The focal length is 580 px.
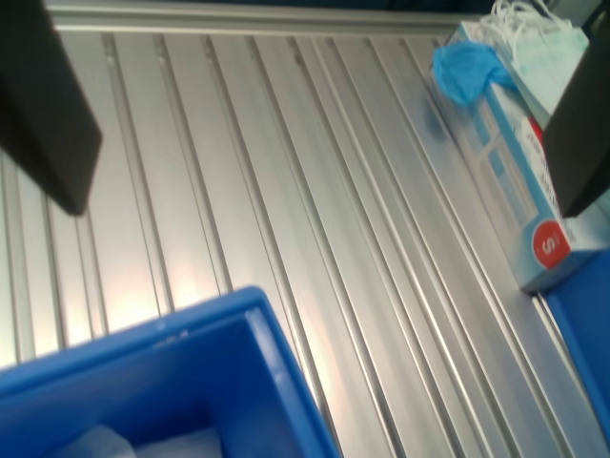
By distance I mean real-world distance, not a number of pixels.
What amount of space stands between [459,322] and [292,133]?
19.7 cm

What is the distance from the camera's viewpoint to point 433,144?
1.705 feet

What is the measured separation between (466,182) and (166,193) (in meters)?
0.257

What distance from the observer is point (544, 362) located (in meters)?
0.430

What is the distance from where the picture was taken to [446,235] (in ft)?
1.532

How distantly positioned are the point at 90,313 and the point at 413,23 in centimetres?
43.8

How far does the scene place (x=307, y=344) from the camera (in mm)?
380

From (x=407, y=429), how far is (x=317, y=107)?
0.270 m

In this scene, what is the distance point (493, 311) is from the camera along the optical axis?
1.447ft

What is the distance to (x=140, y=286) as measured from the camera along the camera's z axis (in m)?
0.367

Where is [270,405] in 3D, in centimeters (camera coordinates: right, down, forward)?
(-1.5, 7.6, 24.3)

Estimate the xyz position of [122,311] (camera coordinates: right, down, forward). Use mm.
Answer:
(-111, 54, 356)

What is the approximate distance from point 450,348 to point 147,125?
0.274m

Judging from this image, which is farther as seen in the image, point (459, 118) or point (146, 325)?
point (459, 118)

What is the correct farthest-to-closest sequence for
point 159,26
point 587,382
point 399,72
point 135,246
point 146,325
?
point 399,72 → point 159,26 → point 587,382 → point 135,246 → point 146,325

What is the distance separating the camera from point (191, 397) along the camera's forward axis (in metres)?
0.300

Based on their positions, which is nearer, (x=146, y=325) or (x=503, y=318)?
(x=146, y=325)

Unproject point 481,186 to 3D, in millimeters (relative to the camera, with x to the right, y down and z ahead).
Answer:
(151, -31, 500)

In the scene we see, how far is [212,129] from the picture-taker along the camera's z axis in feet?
1.481

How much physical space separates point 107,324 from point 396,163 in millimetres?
267

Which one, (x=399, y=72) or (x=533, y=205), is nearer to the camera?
(x=533, y=205)

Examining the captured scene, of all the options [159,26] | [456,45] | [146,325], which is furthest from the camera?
[456,45]

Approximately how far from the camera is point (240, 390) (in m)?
0.274
